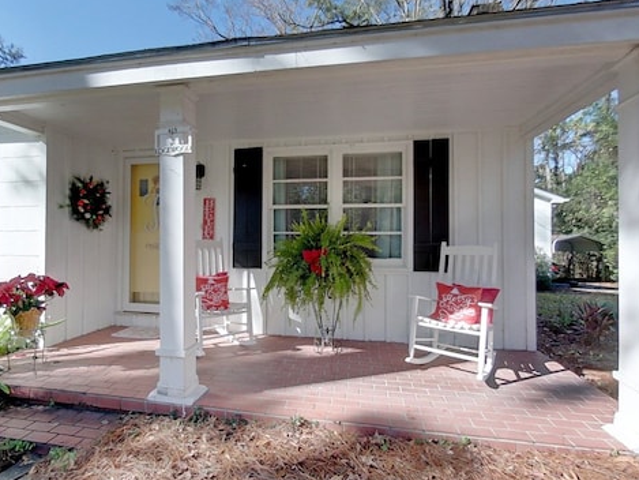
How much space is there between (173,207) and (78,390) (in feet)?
4.67

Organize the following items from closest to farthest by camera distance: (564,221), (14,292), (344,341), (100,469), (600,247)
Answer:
1. (100,469)
2. (14,292)
3. (344,341)
4. (600,247)
5. (564,221)

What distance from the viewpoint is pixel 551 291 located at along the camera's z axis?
9040 mm

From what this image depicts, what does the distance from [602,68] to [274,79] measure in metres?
1.95

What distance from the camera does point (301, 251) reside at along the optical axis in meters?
3.31

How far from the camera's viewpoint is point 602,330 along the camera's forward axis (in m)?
4.38

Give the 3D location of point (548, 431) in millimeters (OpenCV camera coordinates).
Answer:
(1249, 1053, 2116)

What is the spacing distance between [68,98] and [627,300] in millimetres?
3639

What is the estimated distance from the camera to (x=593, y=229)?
1280cm

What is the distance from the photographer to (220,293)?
3.42 m

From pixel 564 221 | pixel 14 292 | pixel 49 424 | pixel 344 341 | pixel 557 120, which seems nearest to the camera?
pixel 49 424

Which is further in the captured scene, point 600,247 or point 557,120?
point 600,247

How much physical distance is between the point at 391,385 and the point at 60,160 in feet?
12.1

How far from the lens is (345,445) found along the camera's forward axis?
1972 millimetres

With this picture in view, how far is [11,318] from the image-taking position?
8.51 ft

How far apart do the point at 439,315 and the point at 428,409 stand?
98cm

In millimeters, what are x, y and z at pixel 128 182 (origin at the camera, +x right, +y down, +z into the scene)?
(-2271, -688, 4214)

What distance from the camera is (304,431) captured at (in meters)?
2.07

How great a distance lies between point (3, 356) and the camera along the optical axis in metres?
3.02

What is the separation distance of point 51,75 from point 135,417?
226 cm

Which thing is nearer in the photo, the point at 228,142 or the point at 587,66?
the point at 587,66

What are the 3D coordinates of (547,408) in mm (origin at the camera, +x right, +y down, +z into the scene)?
(1417, 1055, 2412)

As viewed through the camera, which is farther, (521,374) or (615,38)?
(521,374)
